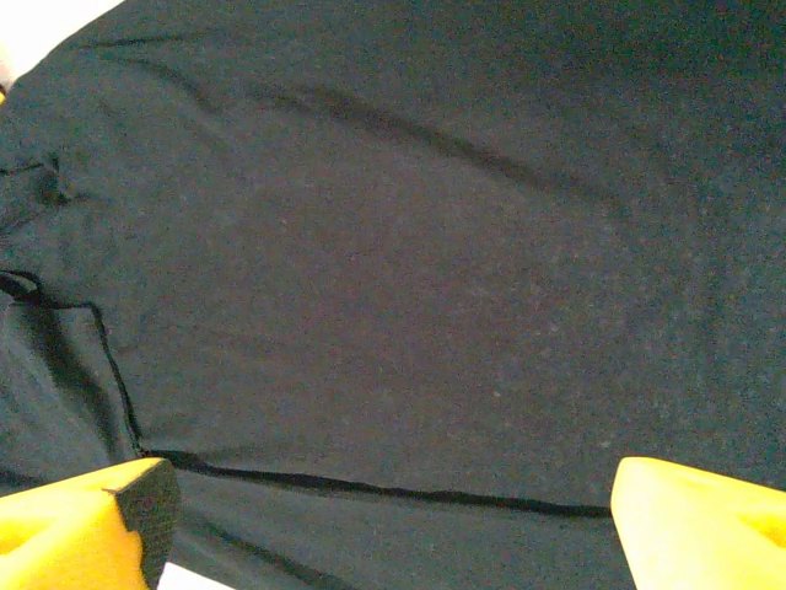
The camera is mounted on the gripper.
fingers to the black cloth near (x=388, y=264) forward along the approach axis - 16.2 centimetres
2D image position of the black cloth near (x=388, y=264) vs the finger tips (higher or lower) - higher
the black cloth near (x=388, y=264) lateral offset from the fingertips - left 0.2 centimetres
